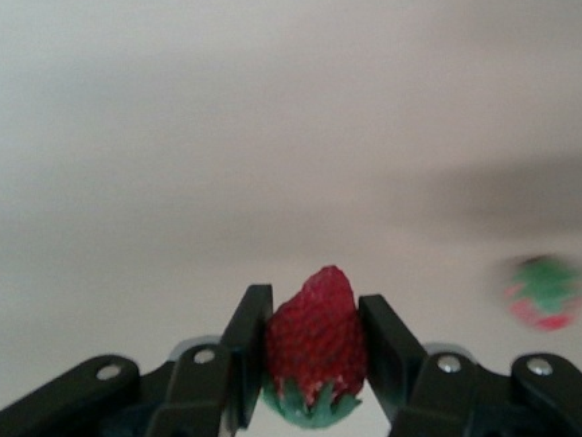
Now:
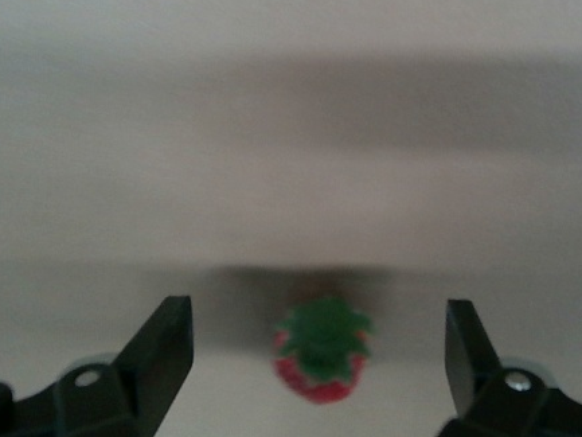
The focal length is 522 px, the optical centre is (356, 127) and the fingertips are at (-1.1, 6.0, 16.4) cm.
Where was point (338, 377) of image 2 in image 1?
[560, 310]
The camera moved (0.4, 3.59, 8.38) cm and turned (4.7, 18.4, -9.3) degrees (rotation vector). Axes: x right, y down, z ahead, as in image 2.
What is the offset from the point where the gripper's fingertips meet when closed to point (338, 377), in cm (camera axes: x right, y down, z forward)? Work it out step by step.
In image 1: (560, 310)
Lens distortion: small, but the parallax is too slight for a reliable depth
Estimated depth ~ 16.1 cm
Right of the camera = (x - centre x) * depth / focal length = (338 - 356) * 16.1 / 522 = -0.6 cm
Down from the camera = (y - centre y) * depth / focal length = (377 - 127) * 16.1 / 522 = 7.7 cm
Offset = (right, down, depth) - fingertips = (-0.6, 7.7, 16.1) - (-1.1, 6.0, 16.4) = (0.5, 1.7, -0.3) cm
Between the fingers? maybe
